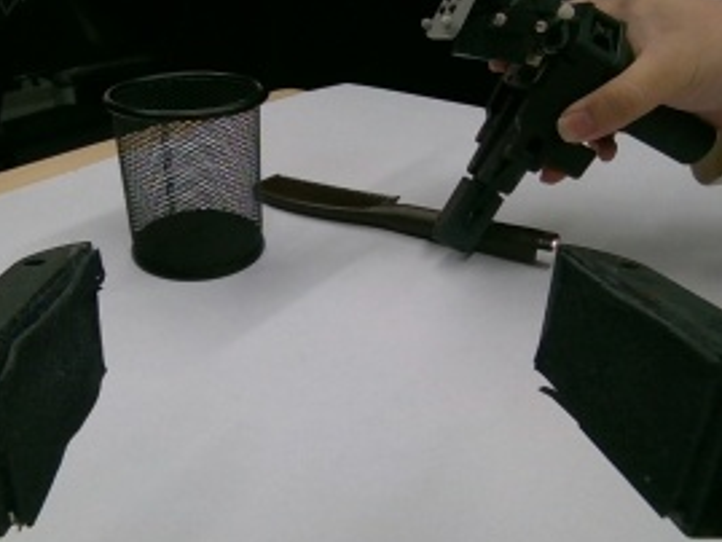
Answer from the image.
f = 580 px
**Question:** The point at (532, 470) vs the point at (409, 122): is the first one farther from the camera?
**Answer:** No.

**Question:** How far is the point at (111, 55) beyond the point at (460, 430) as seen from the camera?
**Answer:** 0.834 m.

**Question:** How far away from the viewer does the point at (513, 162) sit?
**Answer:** 0.325 m.

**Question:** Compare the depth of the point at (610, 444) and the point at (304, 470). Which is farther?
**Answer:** The point at (304, 470).

